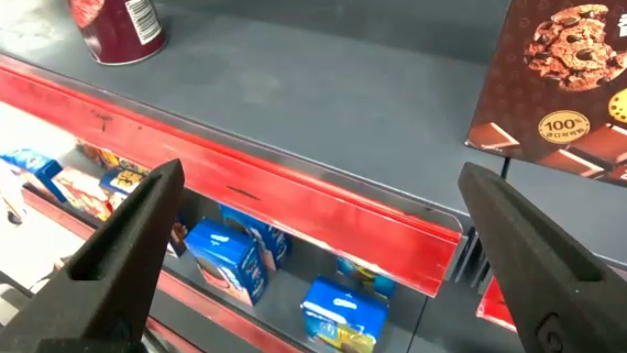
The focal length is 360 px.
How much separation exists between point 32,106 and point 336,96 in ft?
0.93

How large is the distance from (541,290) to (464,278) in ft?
0.42

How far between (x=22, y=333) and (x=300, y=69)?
0.24m

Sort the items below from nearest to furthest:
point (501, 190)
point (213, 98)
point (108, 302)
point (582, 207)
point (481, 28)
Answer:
point (108, 302), point (501, 190), point (582, 207), point (213, 98), point (481, 28)

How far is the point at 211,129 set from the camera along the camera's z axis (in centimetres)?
23.8

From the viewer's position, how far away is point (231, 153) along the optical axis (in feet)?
0.75

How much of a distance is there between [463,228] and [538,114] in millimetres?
67

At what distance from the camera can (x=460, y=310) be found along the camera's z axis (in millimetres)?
559

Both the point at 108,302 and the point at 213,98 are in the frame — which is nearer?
the point at 108,302

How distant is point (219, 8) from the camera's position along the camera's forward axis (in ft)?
1.17

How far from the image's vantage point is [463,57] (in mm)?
271

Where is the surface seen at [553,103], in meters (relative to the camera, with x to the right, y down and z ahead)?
(0.114, -0.035, 0.175)

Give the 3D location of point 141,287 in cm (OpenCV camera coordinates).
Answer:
(-4.2, 2.7, 8.4)

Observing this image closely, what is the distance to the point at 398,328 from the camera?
1.796ft

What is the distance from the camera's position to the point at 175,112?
0.824 feet

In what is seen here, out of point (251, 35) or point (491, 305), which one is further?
point (251, 35)

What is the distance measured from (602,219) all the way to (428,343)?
1.380ft

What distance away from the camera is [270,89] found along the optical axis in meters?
0.26

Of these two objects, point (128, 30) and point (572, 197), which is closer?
point (572, 197)

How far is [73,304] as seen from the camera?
0.07 meters

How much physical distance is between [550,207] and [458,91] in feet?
0.32

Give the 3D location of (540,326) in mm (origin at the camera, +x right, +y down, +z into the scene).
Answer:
(51, 34, 82)

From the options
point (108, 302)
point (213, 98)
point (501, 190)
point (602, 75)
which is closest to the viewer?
point (108, 302)
